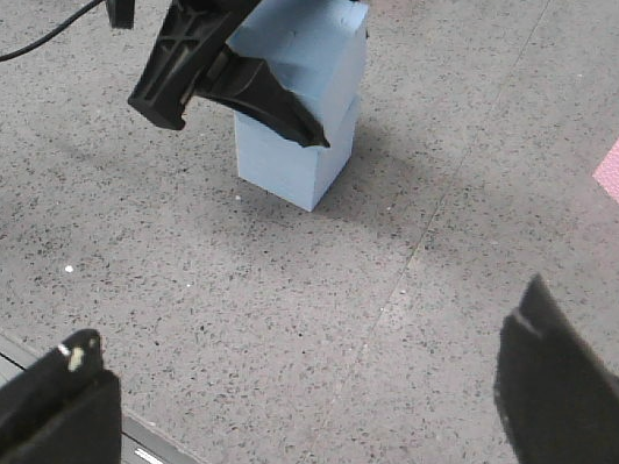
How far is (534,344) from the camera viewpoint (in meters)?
0.102

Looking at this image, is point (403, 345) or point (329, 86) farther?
point (403, 345)

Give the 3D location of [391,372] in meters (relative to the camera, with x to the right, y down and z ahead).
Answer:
(0.045, 0.078, 0.324)

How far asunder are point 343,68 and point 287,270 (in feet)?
0.422

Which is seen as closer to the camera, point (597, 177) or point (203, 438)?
point (203, 438)

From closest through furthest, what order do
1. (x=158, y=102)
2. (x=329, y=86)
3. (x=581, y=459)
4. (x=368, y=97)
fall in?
(x=581, y=459), (x=158, y=102), (x=329, y=86), (x=368, y=97)

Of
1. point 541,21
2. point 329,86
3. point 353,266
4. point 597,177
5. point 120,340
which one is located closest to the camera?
point 329,86

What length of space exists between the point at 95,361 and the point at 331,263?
0.262m

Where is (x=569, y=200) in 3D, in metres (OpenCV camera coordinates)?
(0.179, -0.022, 0.402)

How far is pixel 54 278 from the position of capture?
1.126 ft

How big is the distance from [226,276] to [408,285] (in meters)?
0.112

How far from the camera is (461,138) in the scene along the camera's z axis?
1.413 feet

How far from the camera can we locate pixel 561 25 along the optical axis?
0.519 metres

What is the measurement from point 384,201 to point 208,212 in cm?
11.9

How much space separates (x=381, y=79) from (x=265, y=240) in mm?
182

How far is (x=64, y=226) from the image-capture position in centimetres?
36.4

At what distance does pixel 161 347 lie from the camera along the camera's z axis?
1.062ft

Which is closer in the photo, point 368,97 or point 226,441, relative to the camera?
point 226,441

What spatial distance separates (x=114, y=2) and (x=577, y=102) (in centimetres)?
37.0

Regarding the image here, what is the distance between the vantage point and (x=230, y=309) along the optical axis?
339 mm

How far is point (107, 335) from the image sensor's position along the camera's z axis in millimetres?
325

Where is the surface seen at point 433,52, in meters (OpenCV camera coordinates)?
(0.105, -0.152, 0.487)

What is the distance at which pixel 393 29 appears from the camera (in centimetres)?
50.3
